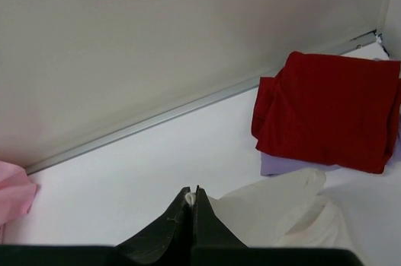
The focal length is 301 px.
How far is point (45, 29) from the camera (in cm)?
46.5
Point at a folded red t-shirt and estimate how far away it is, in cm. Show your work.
Pixel: (328, 108)
Edges: (334, 167), (343, 56)
Size in the image = √((343 - 334)² + (167 - 56)²) = 111 px
Actual size ≈ 19.6 cm
Distance = focal length × actual size / size in the image = 301 × 19.6 / 111 = 53.1 cm
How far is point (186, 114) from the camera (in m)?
0.678
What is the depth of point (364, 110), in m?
0.473
